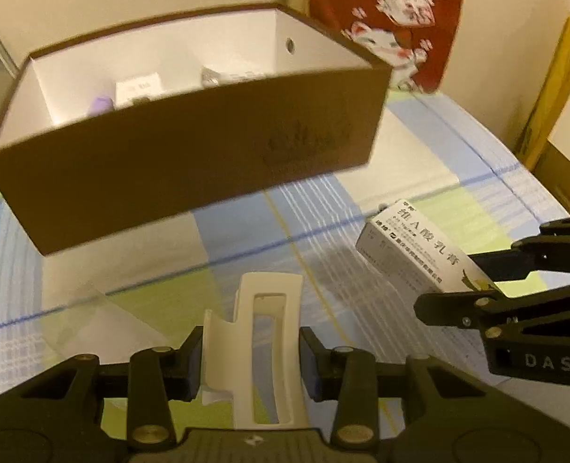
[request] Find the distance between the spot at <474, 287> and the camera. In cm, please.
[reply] 17.7 cm
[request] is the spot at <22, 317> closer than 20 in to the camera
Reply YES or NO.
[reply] YES
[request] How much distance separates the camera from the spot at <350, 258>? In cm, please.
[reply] 28.6 cm
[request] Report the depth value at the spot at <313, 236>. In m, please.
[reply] 0.297 m
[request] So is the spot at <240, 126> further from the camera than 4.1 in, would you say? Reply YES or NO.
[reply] YES
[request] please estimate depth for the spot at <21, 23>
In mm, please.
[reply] 365 mm
